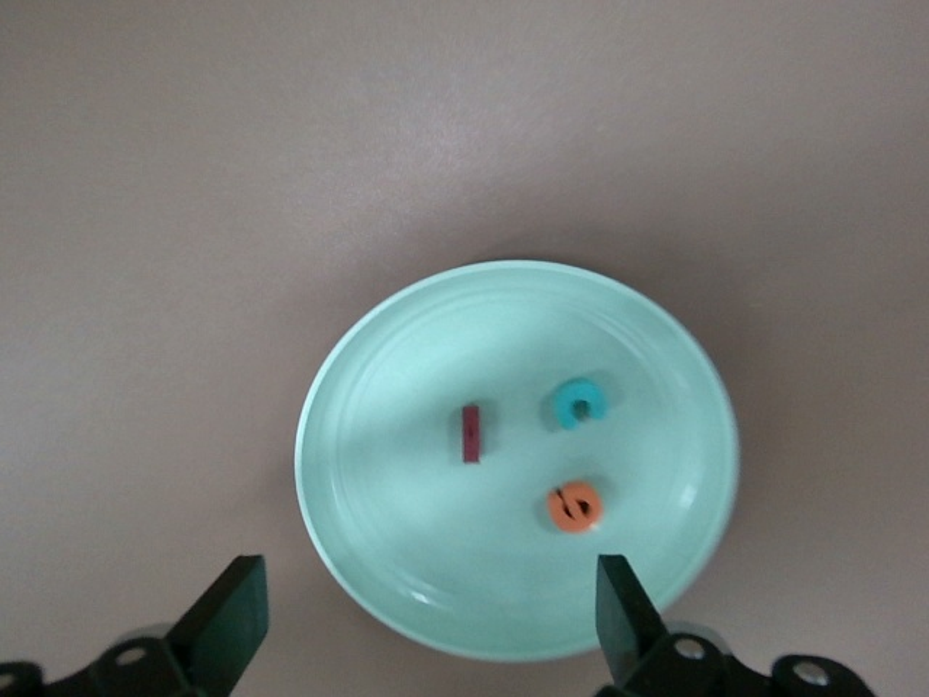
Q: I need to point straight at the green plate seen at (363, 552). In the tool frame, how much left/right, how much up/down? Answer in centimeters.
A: 4.0 cm to the left and 4.1 cm down
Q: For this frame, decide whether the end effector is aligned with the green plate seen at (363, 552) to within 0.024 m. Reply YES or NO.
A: NO
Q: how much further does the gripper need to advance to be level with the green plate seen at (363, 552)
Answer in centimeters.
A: 10.1 cm
